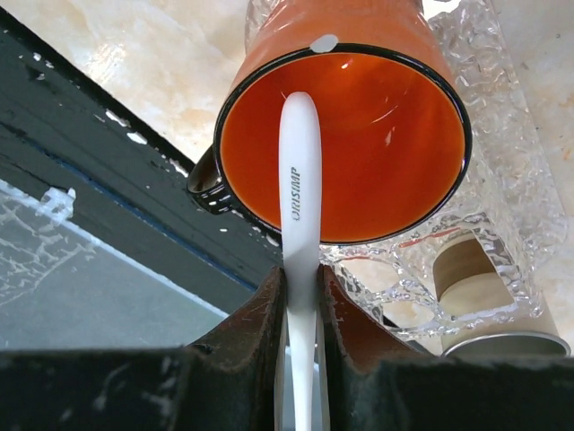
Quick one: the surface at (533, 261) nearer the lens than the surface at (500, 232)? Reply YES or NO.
NO
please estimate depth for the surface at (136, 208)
30.3 cm
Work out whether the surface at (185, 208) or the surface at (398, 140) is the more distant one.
the surface at (185, 208)
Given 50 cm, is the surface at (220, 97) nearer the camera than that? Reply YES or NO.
YES
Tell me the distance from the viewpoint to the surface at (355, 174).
18.6 cm
